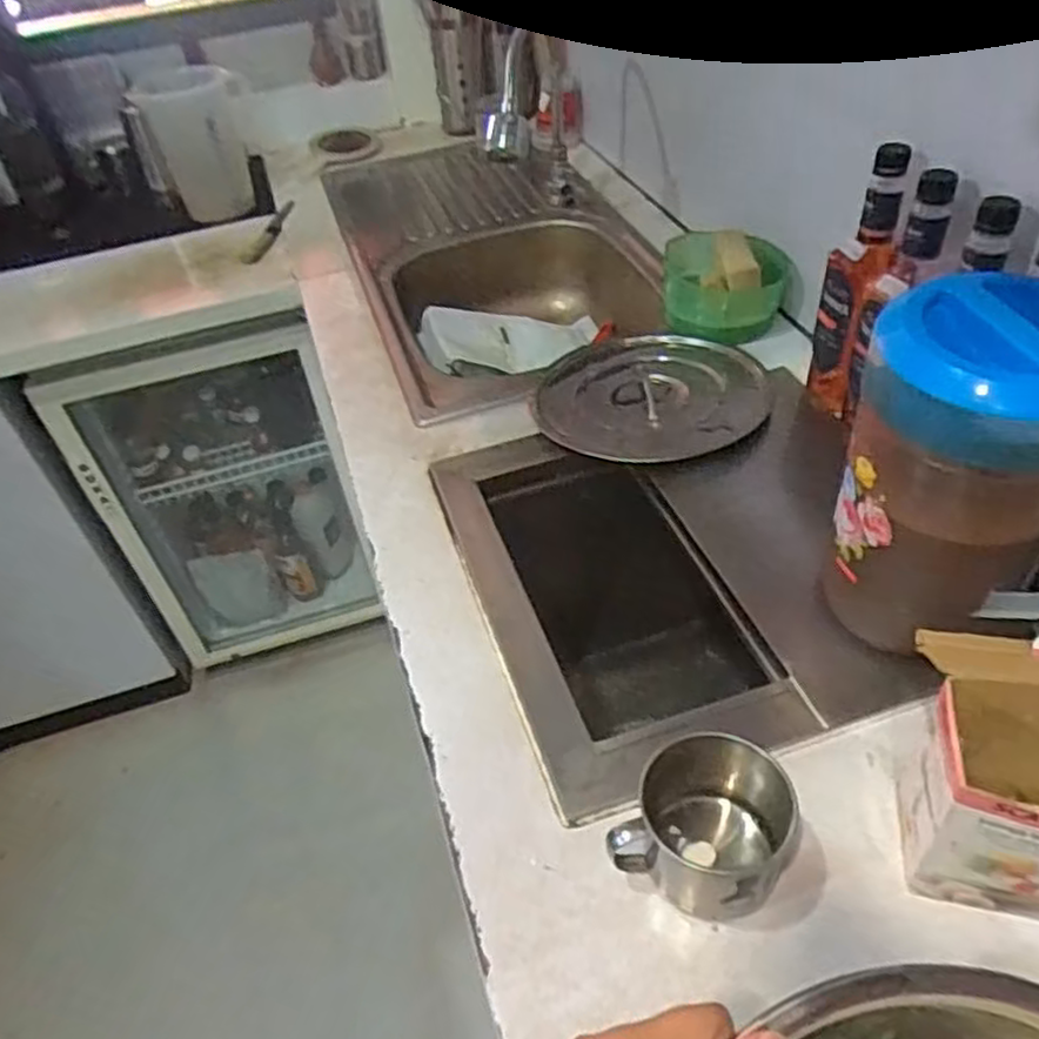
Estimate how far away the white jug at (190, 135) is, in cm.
142.3
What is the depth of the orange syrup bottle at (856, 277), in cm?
82.7
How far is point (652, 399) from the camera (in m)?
0.91
